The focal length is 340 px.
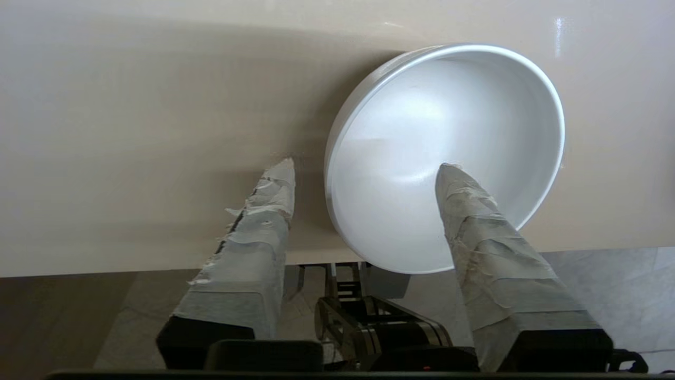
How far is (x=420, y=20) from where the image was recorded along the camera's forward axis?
0.17 meters

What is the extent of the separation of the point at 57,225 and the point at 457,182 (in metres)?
0.22

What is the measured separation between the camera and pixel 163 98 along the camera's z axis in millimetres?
169

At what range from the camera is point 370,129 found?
0.19 meters

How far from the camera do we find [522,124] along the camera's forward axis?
0.17 m

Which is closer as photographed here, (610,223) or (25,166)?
(25,166)

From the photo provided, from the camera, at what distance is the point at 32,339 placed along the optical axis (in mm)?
385

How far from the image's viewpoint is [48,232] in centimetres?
19.6

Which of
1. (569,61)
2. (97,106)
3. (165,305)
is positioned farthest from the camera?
(165,305)

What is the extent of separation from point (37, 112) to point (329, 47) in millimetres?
144

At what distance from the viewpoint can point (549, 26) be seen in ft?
0.61

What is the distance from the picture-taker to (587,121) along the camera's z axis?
0.743 feet

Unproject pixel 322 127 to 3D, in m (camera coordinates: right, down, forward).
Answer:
(-0.007, -0.039, 0.194)

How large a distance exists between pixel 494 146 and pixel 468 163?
0.02 metres

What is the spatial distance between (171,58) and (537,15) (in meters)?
0.19

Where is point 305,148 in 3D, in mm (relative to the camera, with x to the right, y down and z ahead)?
(-18, -28, 199)

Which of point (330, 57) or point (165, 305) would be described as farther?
point (165, 305)

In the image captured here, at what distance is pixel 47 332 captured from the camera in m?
0.41

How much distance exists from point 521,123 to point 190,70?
16.5cm

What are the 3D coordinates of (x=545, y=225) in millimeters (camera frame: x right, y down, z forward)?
(167, 23, 272)

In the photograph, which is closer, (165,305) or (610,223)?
(610,223)

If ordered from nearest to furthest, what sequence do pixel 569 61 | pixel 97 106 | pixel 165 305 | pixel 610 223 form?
pixel 97 106 → pixel 569 61 → pixel 610 223 → pixel 165 305
